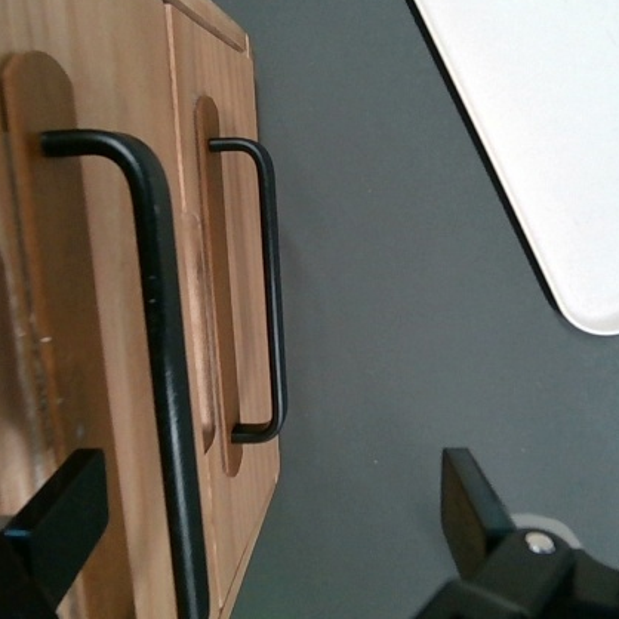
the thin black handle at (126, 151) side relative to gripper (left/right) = left
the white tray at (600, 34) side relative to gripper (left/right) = right
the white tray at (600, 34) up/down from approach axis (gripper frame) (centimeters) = up: 17.6
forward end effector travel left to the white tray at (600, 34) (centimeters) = 24.7
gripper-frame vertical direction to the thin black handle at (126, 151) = up
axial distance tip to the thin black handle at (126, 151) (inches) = 0.3
